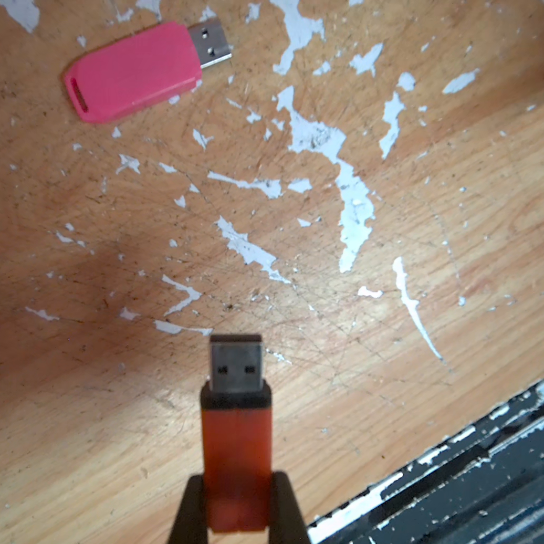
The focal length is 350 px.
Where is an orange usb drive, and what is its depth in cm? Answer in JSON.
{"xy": [237, 390], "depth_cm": 8.4}
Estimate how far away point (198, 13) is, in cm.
12.4
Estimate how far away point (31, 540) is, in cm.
14.9
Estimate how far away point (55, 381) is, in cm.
13.9
